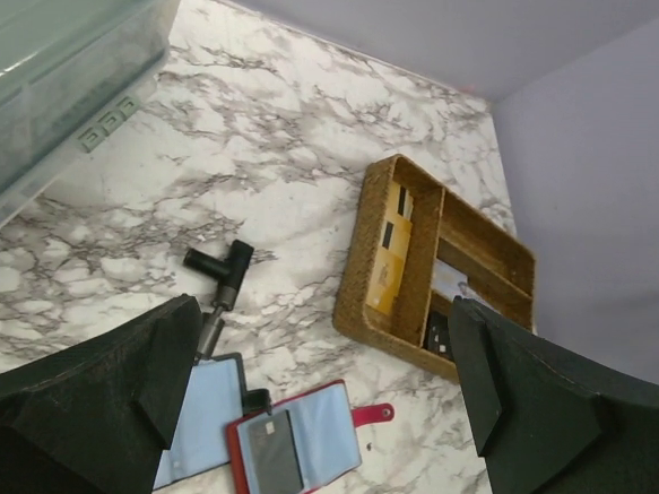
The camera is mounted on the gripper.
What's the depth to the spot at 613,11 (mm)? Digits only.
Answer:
683
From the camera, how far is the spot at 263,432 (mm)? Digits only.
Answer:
449
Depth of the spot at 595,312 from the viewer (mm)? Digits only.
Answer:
777
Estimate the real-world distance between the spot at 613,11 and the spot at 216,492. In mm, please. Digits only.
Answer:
864
